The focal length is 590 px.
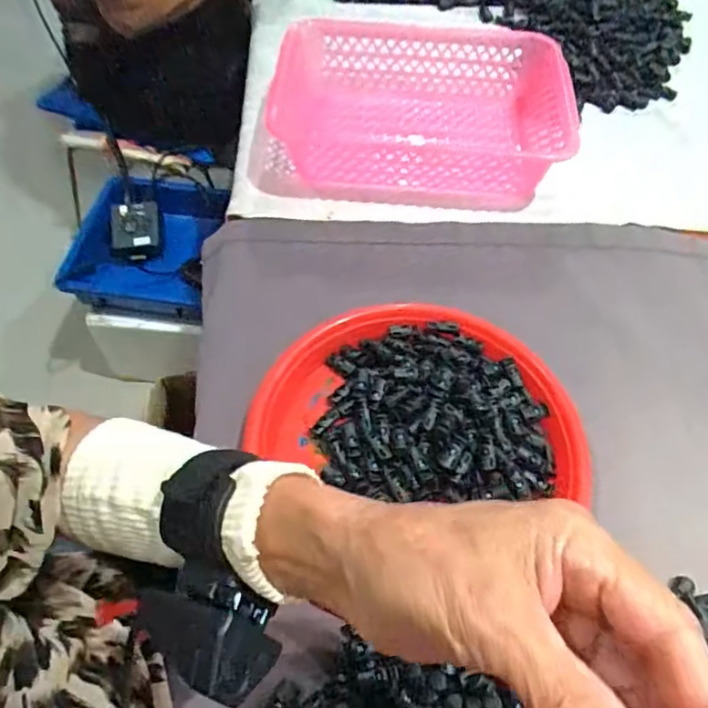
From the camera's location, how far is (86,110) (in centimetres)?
109.1

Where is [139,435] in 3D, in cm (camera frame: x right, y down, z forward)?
(-11.2, 4.2, 30.6)

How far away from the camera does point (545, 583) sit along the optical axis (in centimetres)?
17.7

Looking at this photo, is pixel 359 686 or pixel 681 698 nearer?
pixel 681 698

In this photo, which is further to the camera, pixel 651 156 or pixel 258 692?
pixel 651 156

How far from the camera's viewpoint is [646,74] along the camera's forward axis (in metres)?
0.745

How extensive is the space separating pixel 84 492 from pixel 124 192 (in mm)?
857

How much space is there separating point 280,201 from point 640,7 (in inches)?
22.99

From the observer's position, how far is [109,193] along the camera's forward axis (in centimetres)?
103.4

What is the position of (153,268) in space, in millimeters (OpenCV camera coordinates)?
(-325, -138, 955)

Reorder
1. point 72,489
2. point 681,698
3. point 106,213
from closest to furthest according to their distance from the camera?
point 681,698 < point 72,489 < point 106,213

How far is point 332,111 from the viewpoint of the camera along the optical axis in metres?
0.681

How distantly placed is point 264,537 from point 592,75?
724mm

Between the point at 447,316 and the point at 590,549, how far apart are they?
352 mm

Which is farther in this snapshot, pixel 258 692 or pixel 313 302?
pixel 313 302

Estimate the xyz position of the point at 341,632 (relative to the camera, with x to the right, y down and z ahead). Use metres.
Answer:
(-0.008, 0.191, 0.402)

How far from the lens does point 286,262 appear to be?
58.3 cm

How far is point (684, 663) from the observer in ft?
0.521

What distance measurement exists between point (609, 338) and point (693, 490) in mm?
143

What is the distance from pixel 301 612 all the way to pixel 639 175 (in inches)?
25.17

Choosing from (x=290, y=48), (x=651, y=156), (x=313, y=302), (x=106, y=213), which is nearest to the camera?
(x=313, y=302)

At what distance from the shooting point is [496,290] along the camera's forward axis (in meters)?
0.561

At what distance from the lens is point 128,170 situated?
1034 mm
